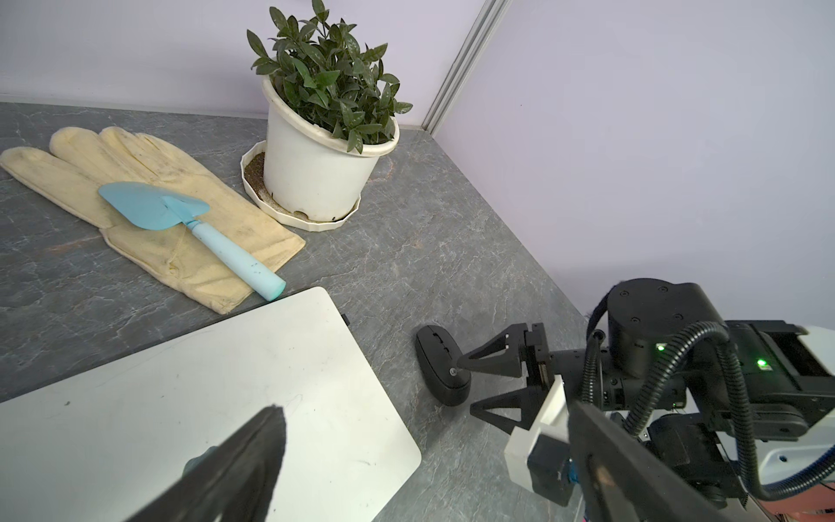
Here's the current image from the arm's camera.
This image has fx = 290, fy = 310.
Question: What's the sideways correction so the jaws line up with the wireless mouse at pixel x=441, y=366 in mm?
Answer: 24 millimeters to the right

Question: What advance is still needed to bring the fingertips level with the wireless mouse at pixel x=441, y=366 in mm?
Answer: 199 millimeters

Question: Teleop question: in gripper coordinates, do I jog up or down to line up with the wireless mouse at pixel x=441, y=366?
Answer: down

